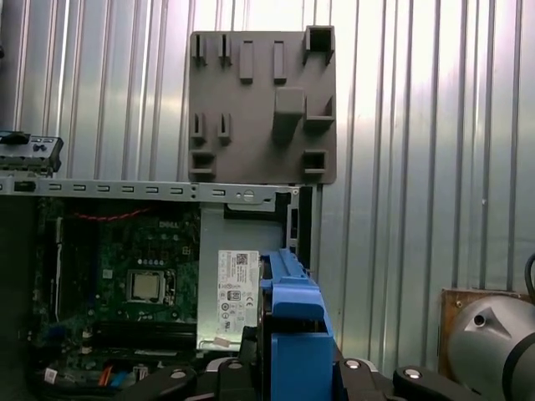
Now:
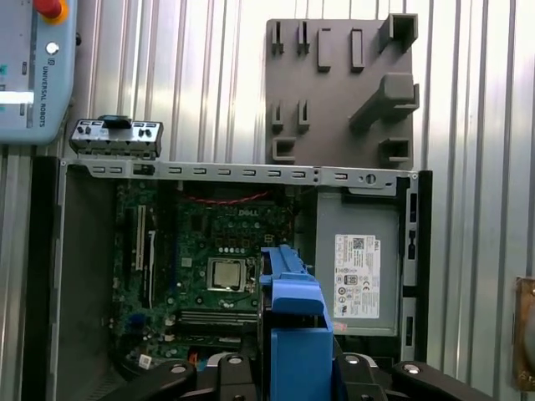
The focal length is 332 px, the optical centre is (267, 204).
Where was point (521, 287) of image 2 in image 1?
[445, 299]
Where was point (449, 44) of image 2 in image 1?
[374, 54]
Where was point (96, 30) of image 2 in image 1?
[22, 42]
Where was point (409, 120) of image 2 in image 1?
[332, 131]
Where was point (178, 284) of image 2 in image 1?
[97, 296]
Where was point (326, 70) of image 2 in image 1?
[249, 82]
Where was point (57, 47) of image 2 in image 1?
out of view
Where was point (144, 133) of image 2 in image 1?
[39, 148]
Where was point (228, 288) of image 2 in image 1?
[147, 300]
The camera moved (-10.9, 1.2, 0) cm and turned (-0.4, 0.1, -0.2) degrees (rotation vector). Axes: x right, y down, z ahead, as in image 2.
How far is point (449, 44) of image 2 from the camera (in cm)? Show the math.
In image 1: (374, 54)
Lens distortion: small
With the camera's turn undone = (374, 54) rotated by (0.4, -0.1, 0.2) degrees = (374, 52)
Disparity in x = 374 - 449 = -75 px
Pixels from centre = 374 - 267 = 107 px
Depth = (focal length * move right - pixels from centre * move ahead) / disparity = (332 * (-10.9) - 107 * 0) / (-75) = (-3618.8 - 0) / (-75) = -3618.8 / (-75) = 48.3 cm
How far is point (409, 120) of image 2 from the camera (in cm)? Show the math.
In image 1: (332, 131)
Lens distortion: small
With the camera's turn undone = (332, 131) rotated by (0.4, -0.1, 0.2) degrees = (332, 129)
Disparity in x = 332 - 409 = -77 px
Pixels from centre = 332 - 267 = 65 px
Depth = (focal length * move right - pixels from centre * move ahead) / disparity = (332 * (-10.9) - 65 * 0) / (-77) = (-3618.8 - 0) / (-77) = -3618.8 / (-77) = 47.0 cm
